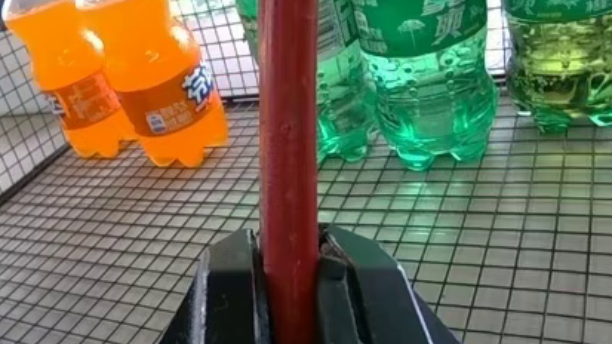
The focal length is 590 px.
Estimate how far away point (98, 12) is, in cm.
35.6
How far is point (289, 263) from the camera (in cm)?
7.6
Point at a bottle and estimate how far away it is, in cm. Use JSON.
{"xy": [159, 77], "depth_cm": 35.9}
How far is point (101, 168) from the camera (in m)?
0.44
